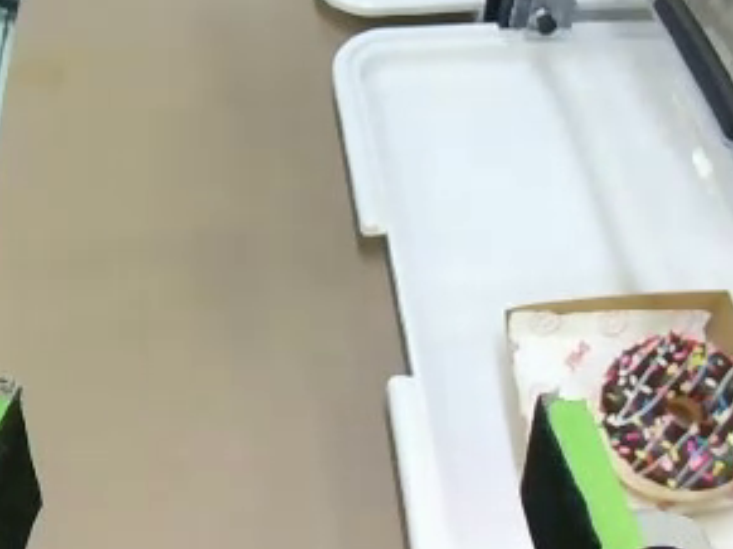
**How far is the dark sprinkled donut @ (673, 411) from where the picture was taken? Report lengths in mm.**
461 millimeters

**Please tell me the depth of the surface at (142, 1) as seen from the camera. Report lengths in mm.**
690 millimeters

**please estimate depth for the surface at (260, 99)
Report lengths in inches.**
24.8 inches

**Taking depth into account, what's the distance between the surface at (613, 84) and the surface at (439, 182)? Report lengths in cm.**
17.2 centimeters

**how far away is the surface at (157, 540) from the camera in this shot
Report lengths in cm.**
44.8 centimeters

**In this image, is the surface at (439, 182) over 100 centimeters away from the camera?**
no

